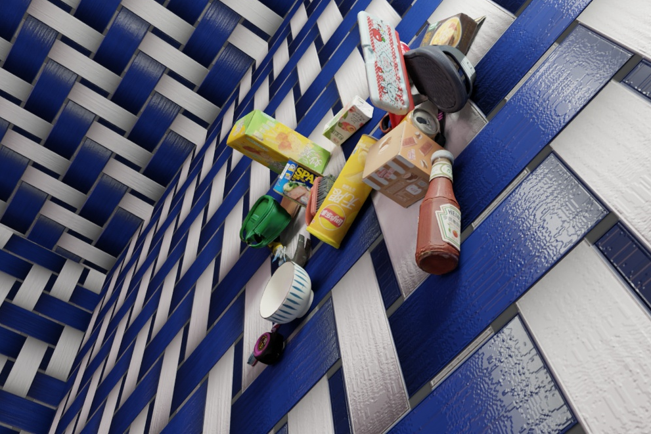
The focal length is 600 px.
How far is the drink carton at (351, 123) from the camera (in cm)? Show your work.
Edge pixels: (328, 139), (367, 102)
True size across the view ≈ 12.2 cm
Apparent size = √((367 − 328)² + (139 − 102)²) = 54 px
Distance = focal length × true size / apparent size = 600 × 12.2 / 54 = 135.6 cm
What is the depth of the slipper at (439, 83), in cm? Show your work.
Edge pixels: (408, 73), (475, 73)
True size across the view ≈ 11.4 cm
Apparent size = 475 − 408 = 67 px
Distance = focal length × true size / apparent size = 600 × 11.4 / 67 = 102.1 cm
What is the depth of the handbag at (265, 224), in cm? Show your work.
Edge pixels: (278, 202), (244, 242)
True size across the view ≈ 12.1 cm
Apparent size = √((278 − 244)² + (242 − 202)²) = 52 px
Distance = focal length × true size / apparent size = 600 × 12.1 / 52 = 139.6 cm
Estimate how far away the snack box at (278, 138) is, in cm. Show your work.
Edge pixels: (235, 123), (323, 173)
True size across the view ≈ 24.2 cm
Apparent size = √((323 − 235)² + (173 − 123)²) = 101 px
Distance = focal length × true size / apparent size = 600 × 24.2 / 101 = 143.8 cm
